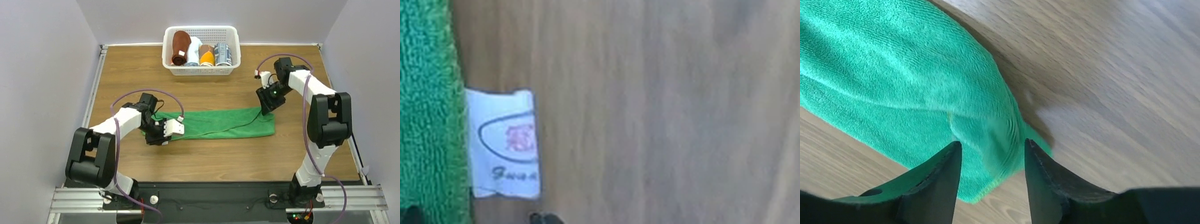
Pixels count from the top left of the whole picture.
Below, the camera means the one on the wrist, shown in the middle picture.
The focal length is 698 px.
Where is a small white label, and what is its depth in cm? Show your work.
Pixel: (503, 141)
Endpoints: (468, 144), (537, 142)
Size in the image = √((537 - 468)² + (144 - 142)²) = 69 px
Actual size ≈ 1.5 cm
Distance from the camera = focal length · actual size / size in the image = 698 · 1.5 / 69 = 15.2 cm
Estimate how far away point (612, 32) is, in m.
0.138
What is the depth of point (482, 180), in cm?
15.2
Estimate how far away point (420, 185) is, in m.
0.152
